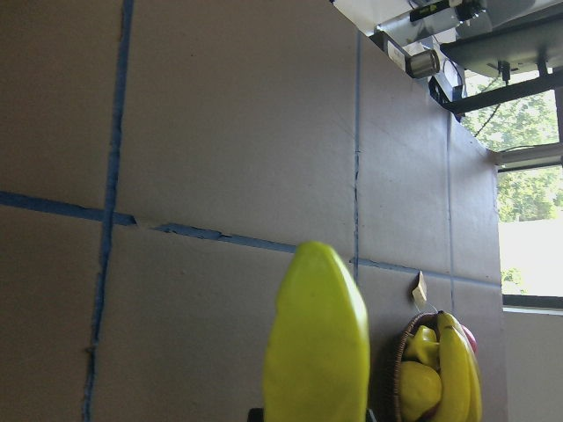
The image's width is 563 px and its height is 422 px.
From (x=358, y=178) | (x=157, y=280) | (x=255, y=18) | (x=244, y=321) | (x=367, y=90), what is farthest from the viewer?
(x=367, y=90)

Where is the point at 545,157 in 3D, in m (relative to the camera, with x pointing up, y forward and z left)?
(0.163, 1.196, -0.774)

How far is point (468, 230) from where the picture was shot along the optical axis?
1.046 metres

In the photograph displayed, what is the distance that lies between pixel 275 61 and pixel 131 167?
0.260 metres

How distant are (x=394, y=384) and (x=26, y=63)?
1.960ft

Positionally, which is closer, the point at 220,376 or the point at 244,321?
the point at 220,376

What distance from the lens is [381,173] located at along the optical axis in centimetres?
72.8

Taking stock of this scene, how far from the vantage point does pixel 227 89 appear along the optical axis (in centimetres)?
47.0

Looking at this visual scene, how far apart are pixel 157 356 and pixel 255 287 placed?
13.8 centimetres

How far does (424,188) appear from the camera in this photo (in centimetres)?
86.5

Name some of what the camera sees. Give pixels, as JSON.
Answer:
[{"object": "window", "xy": [532, 265]}, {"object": "banana", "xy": [317, 344]}]

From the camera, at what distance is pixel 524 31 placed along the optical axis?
0.864 m

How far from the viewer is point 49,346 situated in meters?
0.312

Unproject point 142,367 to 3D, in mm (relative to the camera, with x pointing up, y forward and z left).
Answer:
(-138, 366, 125)

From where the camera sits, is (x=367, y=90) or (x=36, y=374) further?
(x=367, y=90)

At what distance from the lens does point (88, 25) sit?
0.355 meters

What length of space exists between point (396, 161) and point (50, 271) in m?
0.624

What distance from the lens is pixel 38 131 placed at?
319 mm
